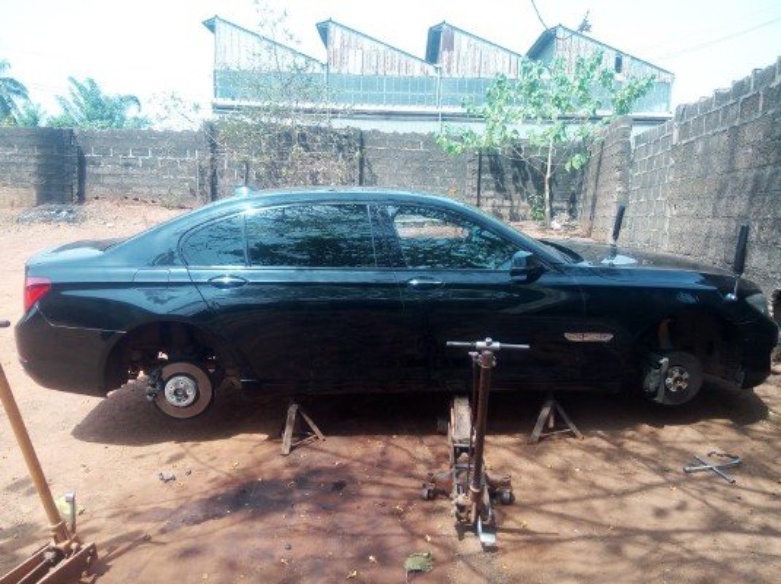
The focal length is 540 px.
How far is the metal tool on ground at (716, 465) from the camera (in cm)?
320.6
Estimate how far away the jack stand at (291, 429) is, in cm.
353.1
